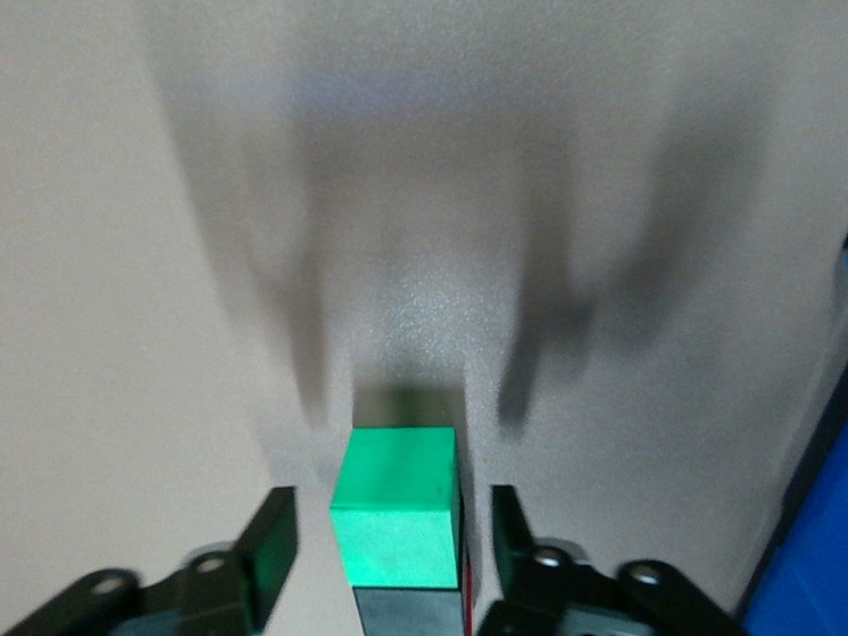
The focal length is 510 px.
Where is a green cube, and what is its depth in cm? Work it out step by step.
Location: (395, 500)
Edges: (394, 428), (394, 586)
Size in pixels = 586 - 428 = 158 px
True size: about 4.8 cm
Distance from the camera = focal length * true size / size in pixels = 510 * 4.8 / 158 = 15.5 cm
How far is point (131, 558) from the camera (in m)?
0.230
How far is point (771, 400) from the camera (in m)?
0.163
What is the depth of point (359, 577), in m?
0.156
